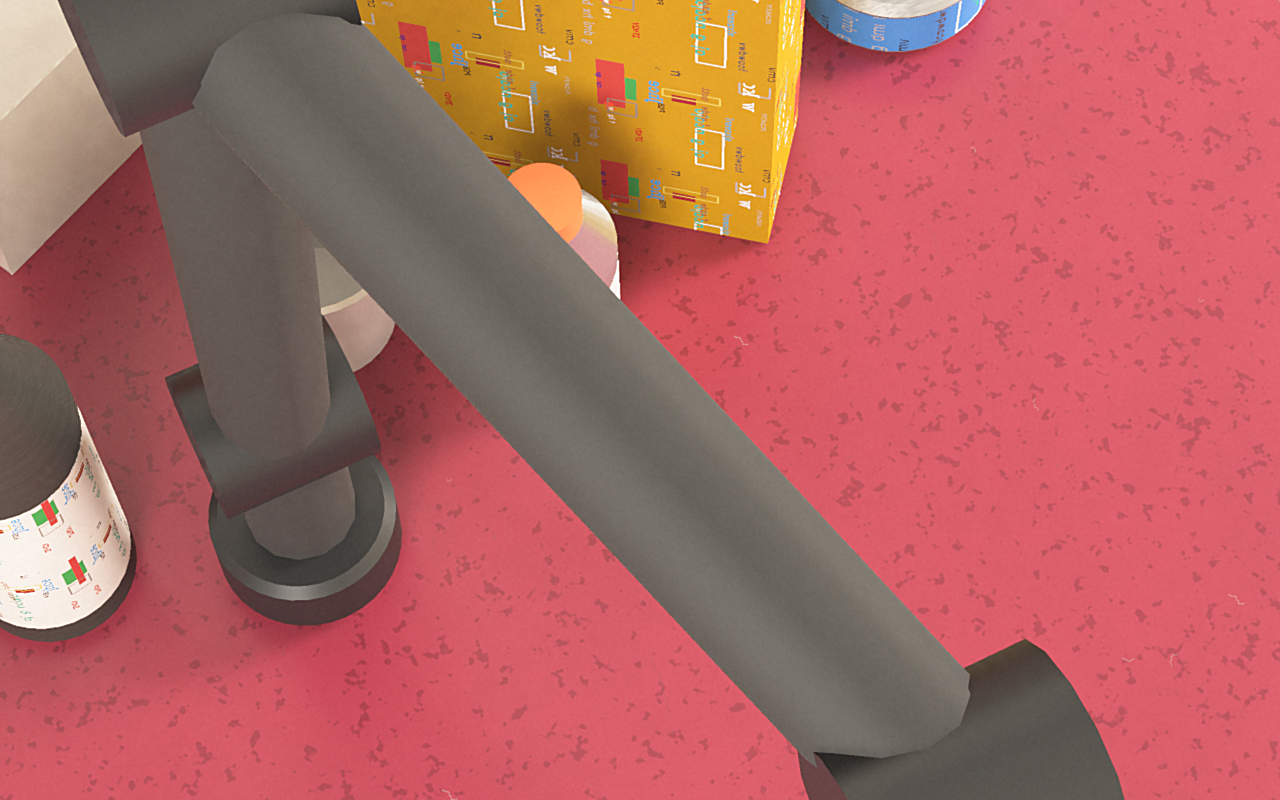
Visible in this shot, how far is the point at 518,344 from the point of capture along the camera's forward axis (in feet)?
2.261

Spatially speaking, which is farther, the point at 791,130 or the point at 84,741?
the point at 791,130

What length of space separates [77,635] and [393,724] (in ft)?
0.420

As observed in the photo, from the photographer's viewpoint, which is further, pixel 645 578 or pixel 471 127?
pixel 471 127

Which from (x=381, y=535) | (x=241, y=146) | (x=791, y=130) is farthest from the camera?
(x=791, y=130)

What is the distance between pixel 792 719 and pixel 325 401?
0.374m

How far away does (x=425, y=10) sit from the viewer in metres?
1.139

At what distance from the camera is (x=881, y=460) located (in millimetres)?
1204

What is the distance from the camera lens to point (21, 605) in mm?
1141

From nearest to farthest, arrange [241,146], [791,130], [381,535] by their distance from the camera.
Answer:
1. [241,146]
2. [381,535]
3. [791,130]

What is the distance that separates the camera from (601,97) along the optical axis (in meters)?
1.168

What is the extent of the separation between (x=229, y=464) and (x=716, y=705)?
22.2 cm

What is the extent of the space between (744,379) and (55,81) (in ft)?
0.964

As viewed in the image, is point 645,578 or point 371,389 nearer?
point 645,578

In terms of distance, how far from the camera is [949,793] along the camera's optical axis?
0.693 meters

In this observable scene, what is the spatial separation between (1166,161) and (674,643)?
0.293 metres

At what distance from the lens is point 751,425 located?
47.68 inches

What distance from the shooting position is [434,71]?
1.179 metres

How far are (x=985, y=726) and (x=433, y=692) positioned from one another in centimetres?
49.3

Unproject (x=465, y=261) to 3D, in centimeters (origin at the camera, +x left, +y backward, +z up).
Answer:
(3.9, -68.7, 3.1)

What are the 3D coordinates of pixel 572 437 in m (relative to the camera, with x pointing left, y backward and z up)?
(0.015, -0.692, -0.009)

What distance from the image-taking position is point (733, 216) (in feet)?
4.035

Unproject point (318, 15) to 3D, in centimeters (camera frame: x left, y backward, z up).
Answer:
(7.3, -68.9, 8.7)
